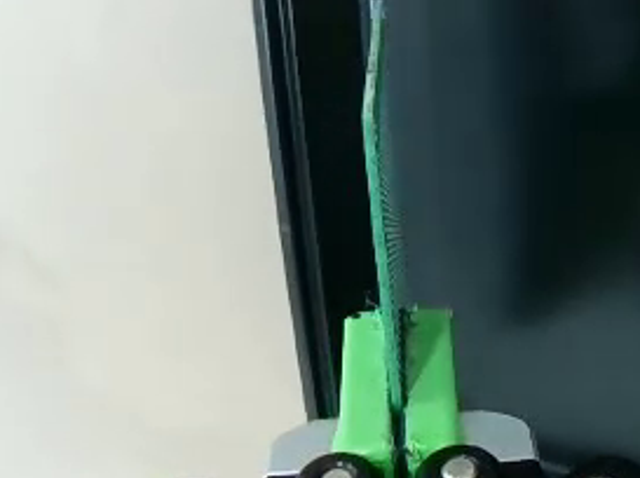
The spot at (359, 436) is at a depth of 0.12 m.
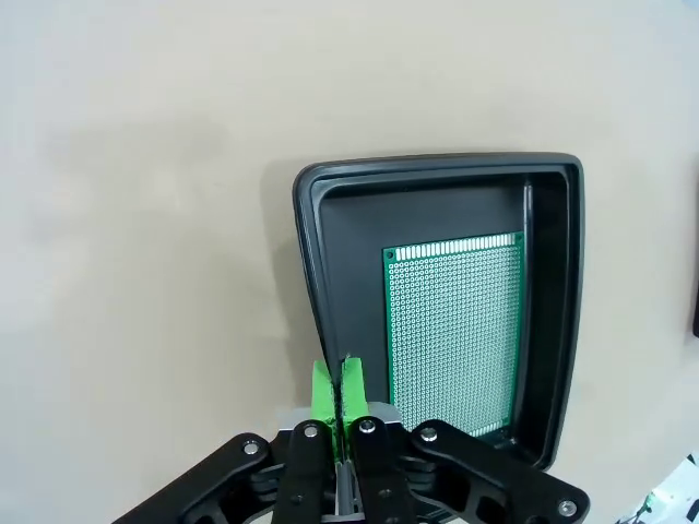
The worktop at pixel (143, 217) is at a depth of 0.14 m.
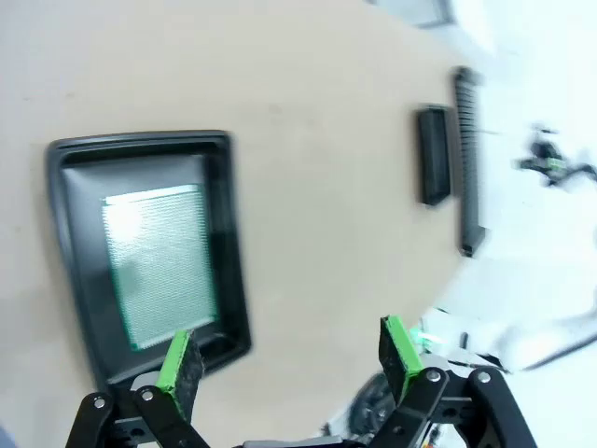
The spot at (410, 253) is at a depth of 0.57 m.
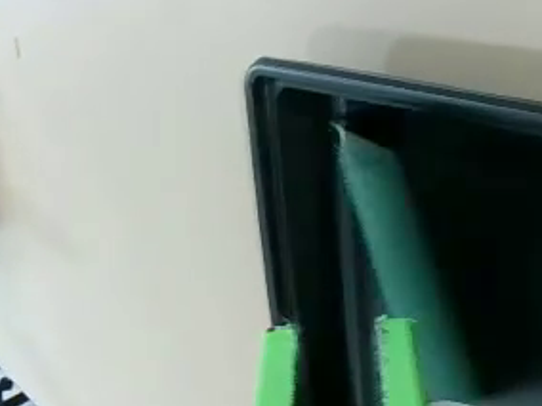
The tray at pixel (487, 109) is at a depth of 0.16 m.
